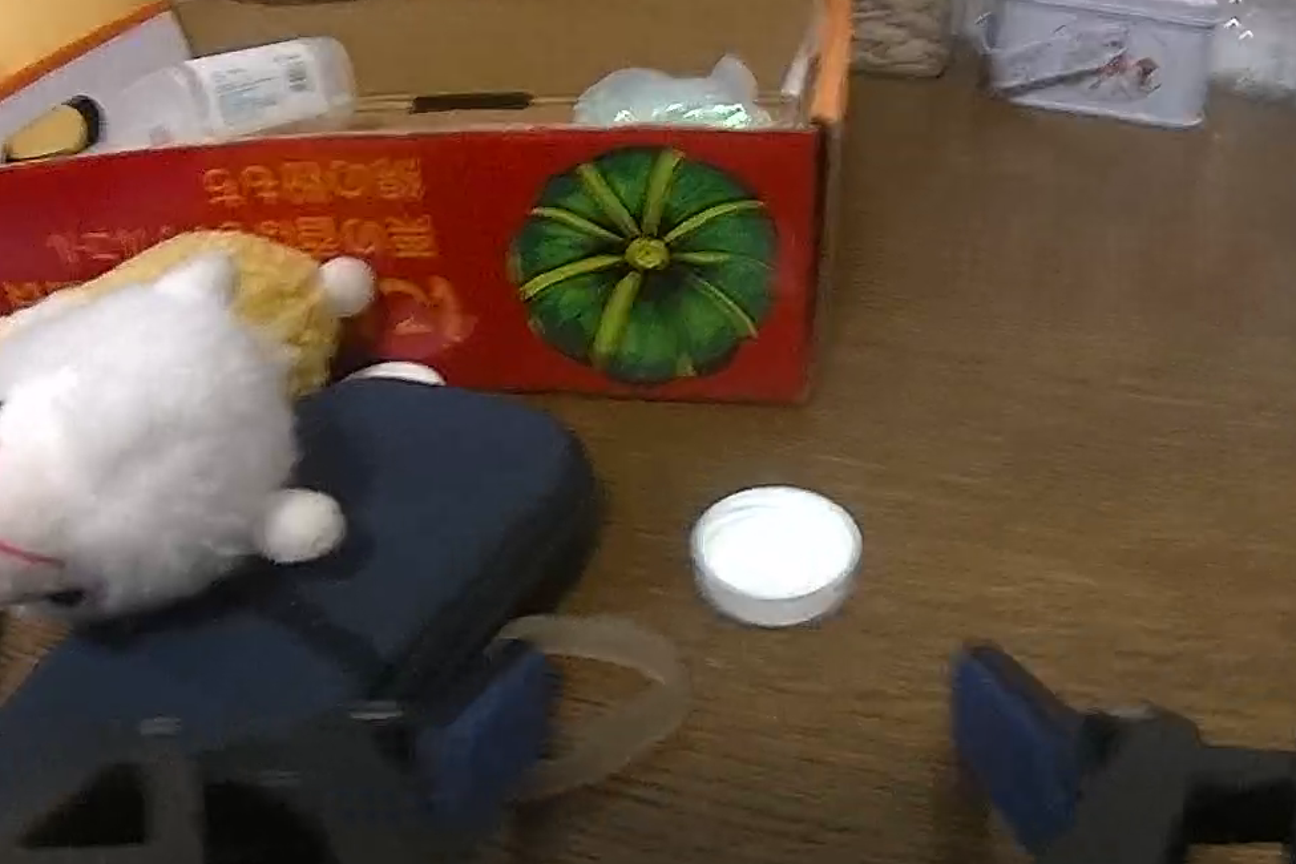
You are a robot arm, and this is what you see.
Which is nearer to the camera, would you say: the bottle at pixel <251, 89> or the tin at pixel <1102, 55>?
The bottle.
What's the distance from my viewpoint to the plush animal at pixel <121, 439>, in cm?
Roughly 11.1 cm.
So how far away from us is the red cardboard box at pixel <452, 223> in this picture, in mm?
Roughly 212 mm.
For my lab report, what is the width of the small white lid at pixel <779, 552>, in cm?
Roughly 3.2 cm.
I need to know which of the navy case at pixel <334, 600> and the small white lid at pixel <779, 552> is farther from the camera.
The small white lid.
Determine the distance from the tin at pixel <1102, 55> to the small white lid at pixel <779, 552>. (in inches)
Roughly 13.2 in.
